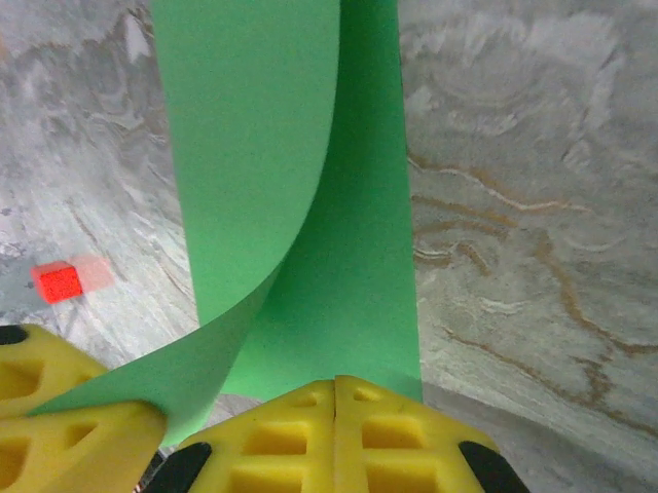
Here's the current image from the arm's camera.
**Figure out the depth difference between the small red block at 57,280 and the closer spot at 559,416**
around 30 centimetres

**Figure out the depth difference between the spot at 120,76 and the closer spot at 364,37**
around 10 centimetres

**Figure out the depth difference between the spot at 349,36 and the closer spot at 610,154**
around 3 centimetres

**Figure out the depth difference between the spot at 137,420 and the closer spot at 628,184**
around 3 centimetres

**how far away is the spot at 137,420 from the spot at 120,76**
around 16 centimetres

